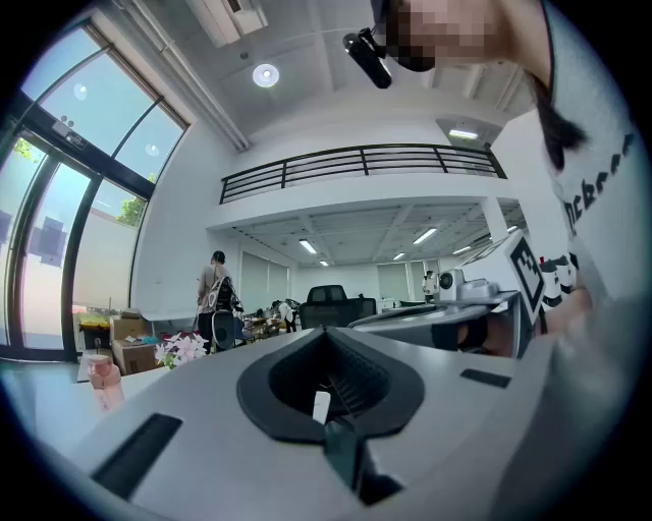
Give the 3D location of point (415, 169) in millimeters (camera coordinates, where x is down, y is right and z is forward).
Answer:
(-1527, 1600, 2263)

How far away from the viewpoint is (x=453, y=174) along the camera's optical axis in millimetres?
1900

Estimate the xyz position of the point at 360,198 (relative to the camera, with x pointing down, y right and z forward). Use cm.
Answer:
(-80.5, 50.6, 205.7)

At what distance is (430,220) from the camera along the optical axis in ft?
10.51

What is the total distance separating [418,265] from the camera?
5.15m

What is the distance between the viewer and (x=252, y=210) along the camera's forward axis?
2351 millimetres

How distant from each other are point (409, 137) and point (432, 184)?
4.548 feet

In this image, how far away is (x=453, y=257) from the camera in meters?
5.00

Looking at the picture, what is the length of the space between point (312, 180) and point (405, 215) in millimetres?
1863

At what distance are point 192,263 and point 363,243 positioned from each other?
4.26 metres

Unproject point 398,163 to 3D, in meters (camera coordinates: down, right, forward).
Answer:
(-1.647, 1.323, 2.325)

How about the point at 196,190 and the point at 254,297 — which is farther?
the point at 254,297

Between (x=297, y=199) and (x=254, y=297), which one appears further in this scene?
(x=254, y=297)

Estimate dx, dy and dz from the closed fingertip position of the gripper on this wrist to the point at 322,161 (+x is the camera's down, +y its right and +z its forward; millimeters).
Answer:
(-1765, -38, 2403)

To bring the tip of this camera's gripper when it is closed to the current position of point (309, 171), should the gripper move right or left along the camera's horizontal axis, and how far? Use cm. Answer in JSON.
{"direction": "left", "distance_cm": 27.7}

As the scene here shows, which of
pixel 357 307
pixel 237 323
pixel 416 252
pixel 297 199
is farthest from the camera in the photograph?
pixel 416 252

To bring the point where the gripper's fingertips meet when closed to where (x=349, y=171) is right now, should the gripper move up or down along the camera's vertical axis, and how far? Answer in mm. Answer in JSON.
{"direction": "up", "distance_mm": 1487}

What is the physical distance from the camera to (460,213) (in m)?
2.81

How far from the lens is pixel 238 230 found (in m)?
3.36

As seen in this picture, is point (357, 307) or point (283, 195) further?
point (283, 195)

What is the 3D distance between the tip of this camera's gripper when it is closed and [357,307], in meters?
1.21

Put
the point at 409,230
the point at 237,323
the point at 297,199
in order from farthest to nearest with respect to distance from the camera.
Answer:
the point at 409,230
the point at 237,323
the point at 297,199

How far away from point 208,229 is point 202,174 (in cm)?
112.9

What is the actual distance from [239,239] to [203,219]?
1092mm

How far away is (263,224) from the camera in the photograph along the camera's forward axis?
3.15m

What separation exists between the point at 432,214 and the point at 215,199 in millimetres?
4675

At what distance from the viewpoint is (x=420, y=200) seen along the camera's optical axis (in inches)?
80.21
